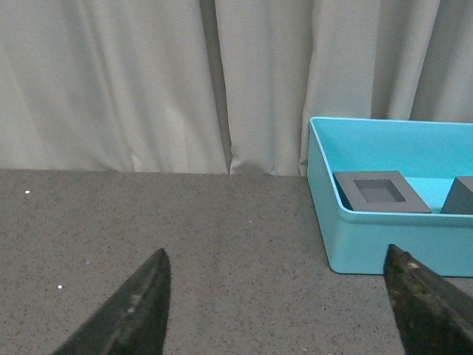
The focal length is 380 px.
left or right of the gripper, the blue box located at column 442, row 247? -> right
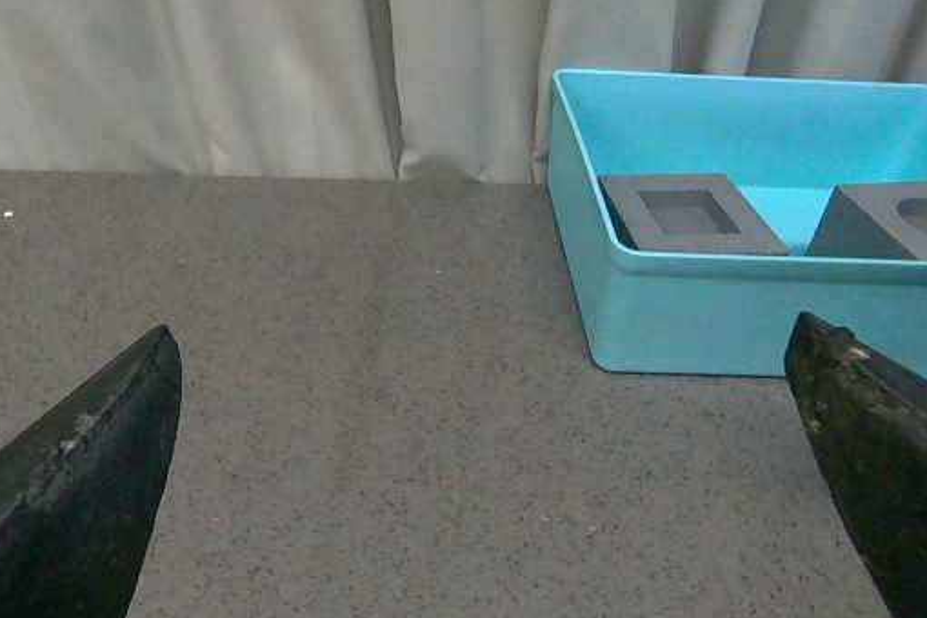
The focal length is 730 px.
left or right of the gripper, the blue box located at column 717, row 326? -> right
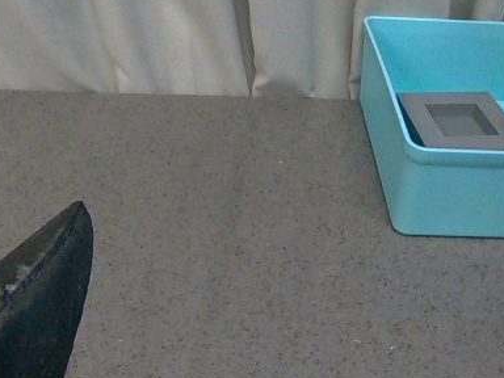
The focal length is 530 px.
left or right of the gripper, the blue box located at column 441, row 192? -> right
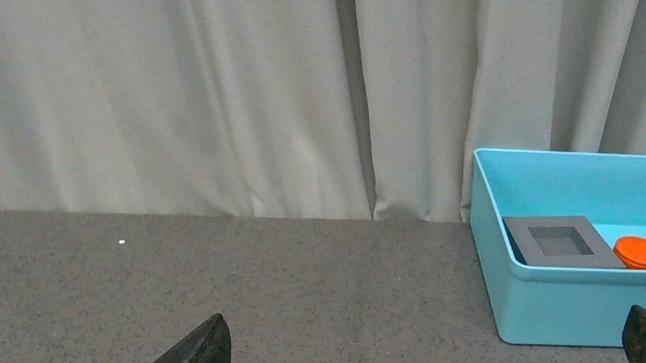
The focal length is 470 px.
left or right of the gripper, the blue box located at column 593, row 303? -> right
